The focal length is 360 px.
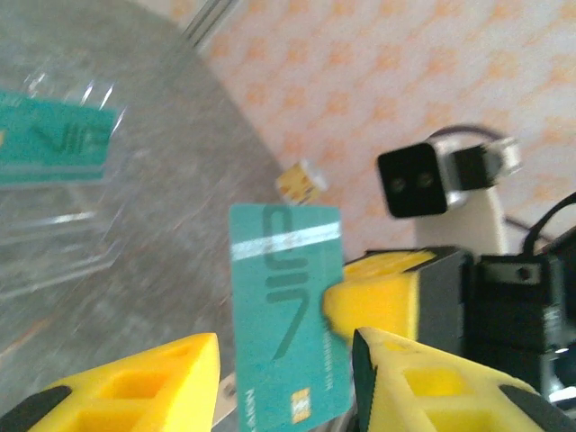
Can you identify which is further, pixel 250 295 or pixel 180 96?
pixel 180 96

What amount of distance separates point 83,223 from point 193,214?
13.4cm

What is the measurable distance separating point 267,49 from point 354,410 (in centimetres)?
68.8

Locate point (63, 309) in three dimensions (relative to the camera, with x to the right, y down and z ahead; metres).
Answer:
(-0.149, 0.062, 0.237)

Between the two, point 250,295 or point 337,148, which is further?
point 337,148

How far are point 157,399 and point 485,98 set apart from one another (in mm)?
695

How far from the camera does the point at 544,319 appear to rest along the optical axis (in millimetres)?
149

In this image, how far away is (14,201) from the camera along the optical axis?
256 millimetres

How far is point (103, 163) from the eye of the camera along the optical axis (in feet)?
0.85

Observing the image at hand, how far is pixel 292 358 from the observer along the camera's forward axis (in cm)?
12.9

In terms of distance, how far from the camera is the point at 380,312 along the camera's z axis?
0.452ft

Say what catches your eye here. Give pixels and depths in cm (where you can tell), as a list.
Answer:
- clear tray (54, 234)
- teal credit card (283, 297): 13.0 cm

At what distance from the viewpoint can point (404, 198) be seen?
8.11 inches

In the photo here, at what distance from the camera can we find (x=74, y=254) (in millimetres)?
266

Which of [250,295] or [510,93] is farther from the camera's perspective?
[510,93]

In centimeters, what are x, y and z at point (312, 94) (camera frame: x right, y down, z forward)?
(6.0, -25.0, 72.4)

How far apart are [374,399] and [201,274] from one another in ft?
1.00

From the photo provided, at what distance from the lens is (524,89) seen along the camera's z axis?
0.58 meters
